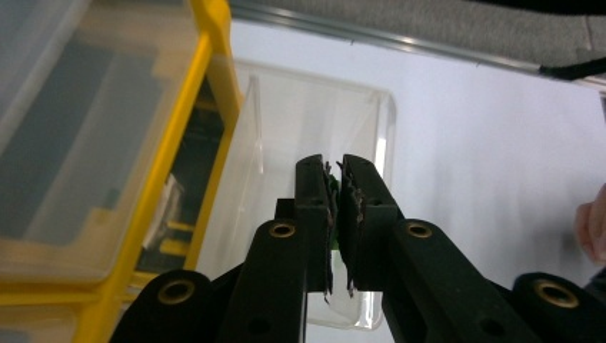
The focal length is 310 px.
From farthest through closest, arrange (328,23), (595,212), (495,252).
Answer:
(328,23)
(495,252)
(595,212)

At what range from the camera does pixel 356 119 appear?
19.6 cm

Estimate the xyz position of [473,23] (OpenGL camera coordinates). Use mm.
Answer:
(656, 571, -1184)

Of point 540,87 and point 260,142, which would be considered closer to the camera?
point 260,142

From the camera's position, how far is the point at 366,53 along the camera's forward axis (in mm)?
303

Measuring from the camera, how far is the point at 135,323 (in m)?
0.052

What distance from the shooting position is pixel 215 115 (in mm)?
222

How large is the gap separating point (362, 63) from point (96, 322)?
279 mm

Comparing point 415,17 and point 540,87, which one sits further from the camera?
point 415,17

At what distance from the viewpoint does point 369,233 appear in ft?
0.261

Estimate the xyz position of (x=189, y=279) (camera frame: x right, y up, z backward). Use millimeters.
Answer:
(-23, -21, -61)

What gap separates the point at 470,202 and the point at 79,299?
0.262m

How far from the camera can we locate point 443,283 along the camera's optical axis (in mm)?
57

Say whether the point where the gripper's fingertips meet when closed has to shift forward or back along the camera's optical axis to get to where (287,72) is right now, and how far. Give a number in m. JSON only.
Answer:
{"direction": "forward", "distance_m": 0.054}

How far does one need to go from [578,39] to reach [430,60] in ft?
4.493

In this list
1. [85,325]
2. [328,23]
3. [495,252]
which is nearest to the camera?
[85,325]

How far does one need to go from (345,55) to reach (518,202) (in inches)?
7.91

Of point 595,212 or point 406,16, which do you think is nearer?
point 595,212

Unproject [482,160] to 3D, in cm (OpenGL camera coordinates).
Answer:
(15.6, 1.0, -26.9)

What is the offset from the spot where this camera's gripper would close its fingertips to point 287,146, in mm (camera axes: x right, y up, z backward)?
(-22, 28, -133)

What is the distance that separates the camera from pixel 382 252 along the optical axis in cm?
8.1

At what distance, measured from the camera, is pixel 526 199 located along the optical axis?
0.259 m

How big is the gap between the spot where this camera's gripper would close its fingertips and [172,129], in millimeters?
71

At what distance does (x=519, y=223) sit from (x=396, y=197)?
10.3cm

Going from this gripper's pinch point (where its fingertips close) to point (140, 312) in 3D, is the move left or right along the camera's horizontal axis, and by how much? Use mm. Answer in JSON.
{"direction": "left", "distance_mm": 38}

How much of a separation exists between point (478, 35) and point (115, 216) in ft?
4.572

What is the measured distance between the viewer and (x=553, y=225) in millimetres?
252
